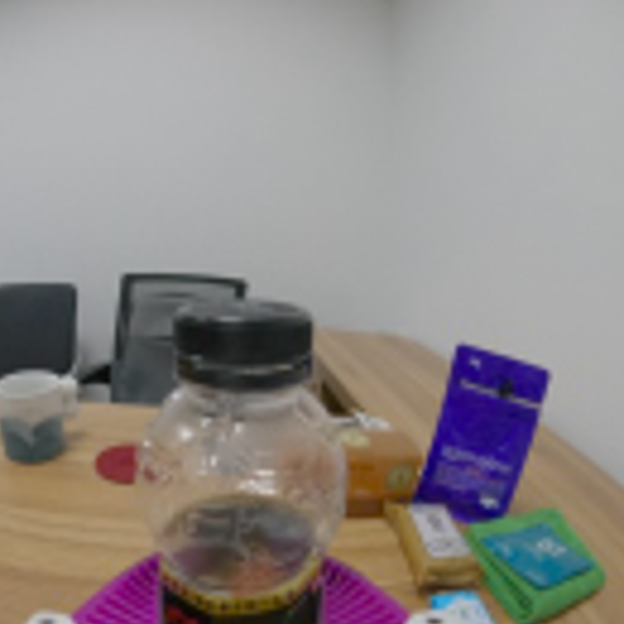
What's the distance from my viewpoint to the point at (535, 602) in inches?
10.3
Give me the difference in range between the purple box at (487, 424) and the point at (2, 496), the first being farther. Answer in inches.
4.7
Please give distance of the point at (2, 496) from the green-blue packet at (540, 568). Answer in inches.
22.2
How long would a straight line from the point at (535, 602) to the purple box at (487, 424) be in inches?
8.4
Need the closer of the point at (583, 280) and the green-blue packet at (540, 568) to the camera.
green-blue packet at (540, 568)
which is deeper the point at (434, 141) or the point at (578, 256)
point at (434, 141)
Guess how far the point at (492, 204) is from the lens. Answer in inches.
45.6
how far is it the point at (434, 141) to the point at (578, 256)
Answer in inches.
32.4
